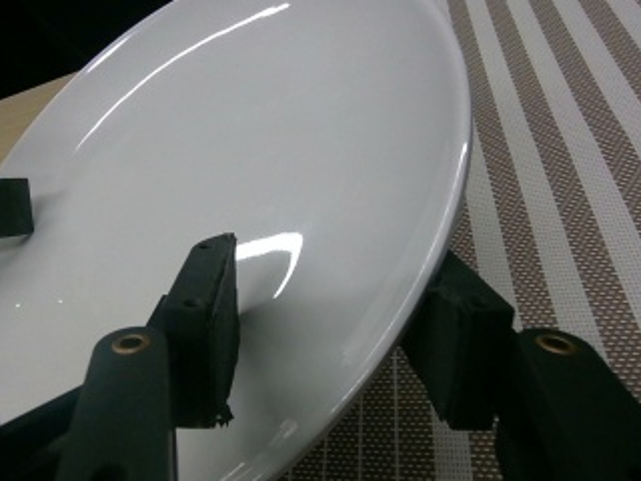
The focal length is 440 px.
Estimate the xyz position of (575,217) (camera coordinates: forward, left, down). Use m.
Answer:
(0.188, -0.103, -0.009)

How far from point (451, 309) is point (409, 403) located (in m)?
0.102

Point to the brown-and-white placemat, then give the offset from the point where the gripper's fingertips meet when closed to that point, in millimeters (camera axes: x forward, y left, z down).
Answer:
[593, 151], offset (92, -123, -46)

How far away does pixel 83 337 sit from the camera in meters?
0.128

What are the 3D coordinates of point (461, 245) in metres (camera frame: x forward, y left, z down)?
(0.196, -0.061, 0.002)

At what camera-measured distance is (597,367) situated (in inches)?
2.54

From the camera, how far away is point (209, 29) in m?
0.182

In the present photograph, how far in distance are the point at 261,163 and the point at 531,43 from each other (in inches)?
8.28

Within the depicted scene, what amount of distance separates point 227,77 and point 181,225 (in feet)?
0.216

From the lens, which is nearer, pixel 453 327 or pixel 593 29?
pixel 453 327

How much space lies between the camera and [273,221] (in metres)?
0.114

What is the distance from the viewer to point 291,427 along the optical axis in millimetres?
73

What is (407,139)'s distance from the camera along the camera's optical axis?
9.4 centimetres

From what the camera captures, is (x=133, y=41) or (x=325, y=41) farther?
(x=133, y=41)

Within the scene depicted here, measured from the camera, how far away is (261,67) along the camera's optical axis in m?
0.160

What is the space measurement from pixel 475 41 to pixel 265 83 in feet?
0.605

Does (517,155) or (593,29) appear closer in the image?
(517,155)

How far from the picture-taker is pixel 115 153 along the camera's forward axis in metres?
0.178
